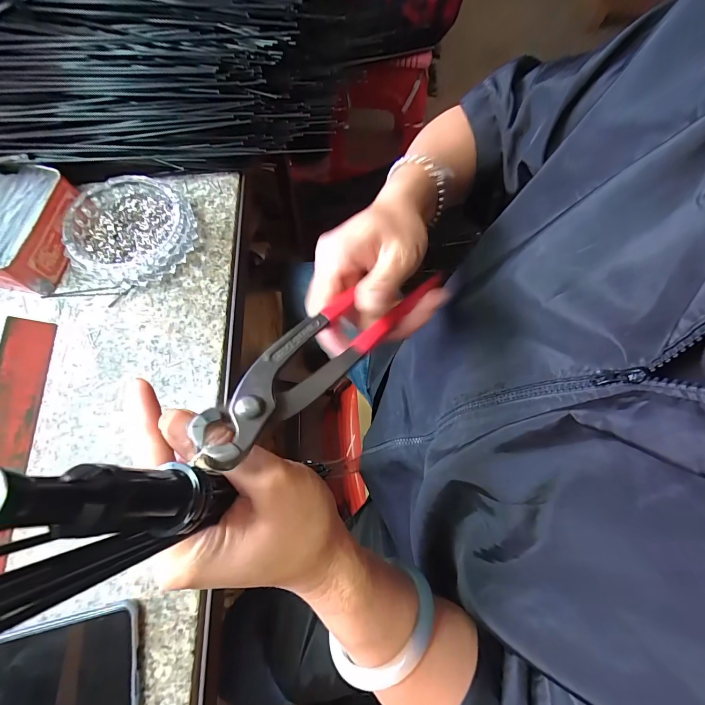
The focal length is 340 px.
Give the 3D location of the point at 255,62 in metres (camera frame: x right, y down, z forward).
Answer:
(-0.106, -0.319, 0.373)

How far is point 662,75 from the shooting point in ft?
0.599

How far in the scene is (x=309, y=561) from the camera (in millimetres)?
153

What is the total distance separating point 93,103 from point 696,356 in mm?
513

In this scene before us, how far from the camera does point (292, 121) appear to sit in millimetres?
421

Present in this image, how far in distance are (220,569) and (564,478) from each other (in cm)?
17.0

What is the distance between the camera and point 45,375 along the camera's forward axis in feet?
1.053

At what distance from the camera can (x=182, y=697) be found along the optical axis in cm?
25.1

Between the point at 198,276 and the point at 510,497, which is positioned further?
the point at 198,276

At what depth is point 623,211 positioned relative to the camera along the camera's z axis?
0.188 meters

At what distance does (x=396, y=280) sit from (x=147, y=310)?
0.279 meters

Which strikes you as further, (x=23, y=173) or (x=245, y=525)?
(x=23, y=173)

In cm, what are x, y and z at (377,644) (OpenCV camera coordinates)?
(1.3, 15.2, 17.6)

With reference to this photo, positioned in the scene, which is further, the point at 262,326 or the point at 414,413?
the point at 262,326

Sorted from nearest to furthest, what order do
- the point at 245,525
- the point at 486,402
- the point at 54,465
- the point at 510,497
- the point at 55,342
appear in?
the point at 245,525 < the point at 510,497 < the point at 486,402 < the point at 54,465 < the point at 55,342

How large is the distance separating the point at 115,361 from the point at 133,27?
329 mm

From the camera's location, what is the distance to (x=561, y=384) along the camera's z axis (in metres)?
0.196

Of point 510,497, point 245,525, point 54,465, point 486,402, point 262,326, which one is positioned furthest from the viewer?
point 262,326

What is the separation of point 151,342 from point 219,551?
26.2 centimetres

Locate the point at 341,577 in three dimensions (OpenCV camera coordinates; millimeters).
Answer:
(-5, 111, 166)

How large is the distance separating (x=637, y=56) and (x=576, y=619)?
0.296 meters

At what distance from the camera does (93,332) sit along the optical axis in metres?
0.337

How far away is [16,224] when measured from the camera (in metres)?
0.318
